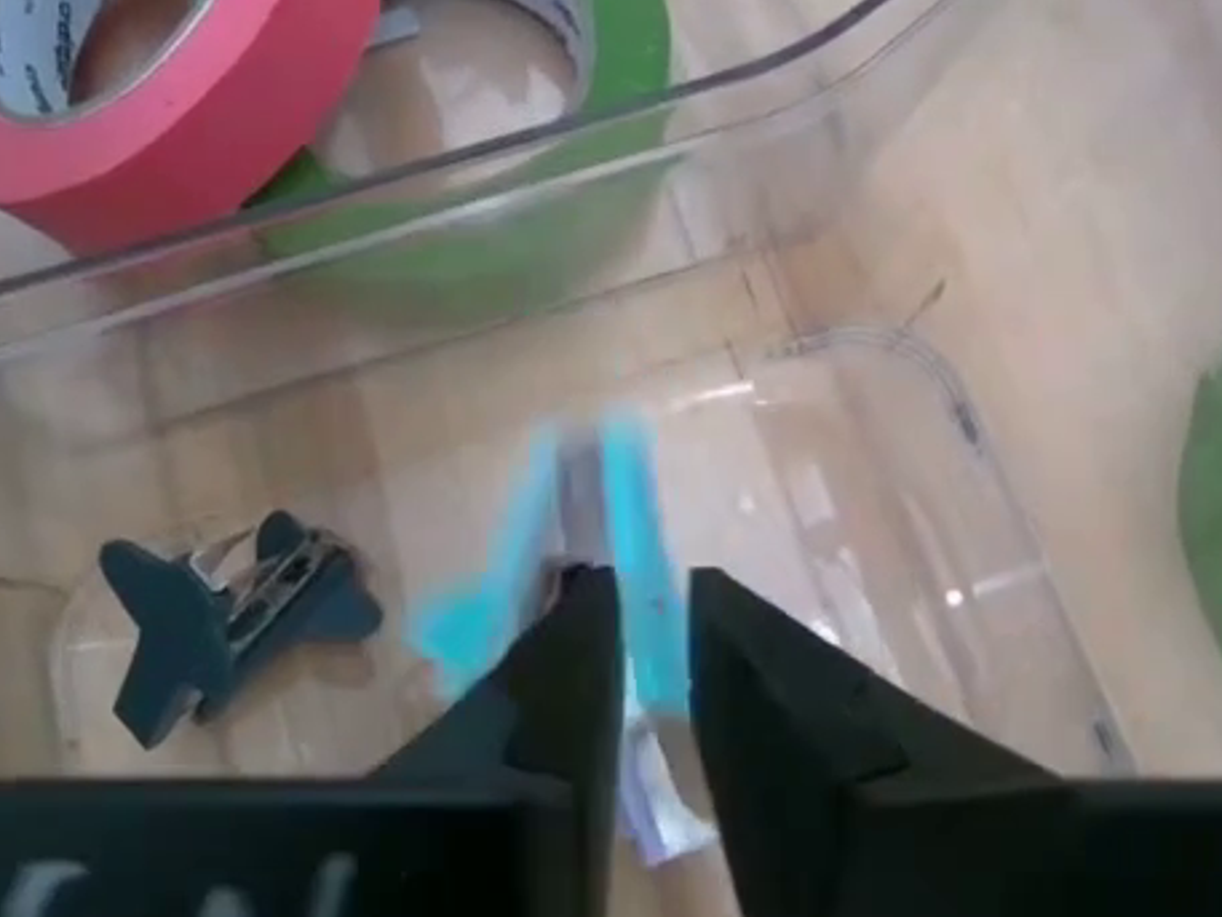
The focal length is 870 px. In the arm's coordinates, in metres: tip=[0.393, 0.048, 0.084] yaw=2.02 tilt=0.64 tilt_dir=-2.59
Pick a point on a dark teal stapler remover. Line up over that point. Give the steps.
Dark teal stapler remover: at (225, 629)
Spot straight below the gripper: (657, 662)
Offset right in the image ≈ -0.078 m
Offset up in the image ≈ 0.003 m
Image right, in the arm's axes = (cos(yaw), sin(yaw)) = (cos(2.02), sin(2.02)) = (-0.434, 0.901)
Image up, in the arm's axes = (-sin(yaw), cos(yaw)) = (-0.901, -0.434)
Move = offset right * image right + offset up * image up = -0.078 * (-0.434, 0.901) + 0.003 * (-0.901, -0.434) = (0.031, -0.072) m
Goal = tip + move = (0.393, 0.048) + (0.031, -0.072) = (0.424, -0.024) m
Distance to move = sqrt(0.031^2 + (-0.072)^2) = 0.078 m
Lined up already (within 0.02 m)? 0.078 >= 0.02, so no
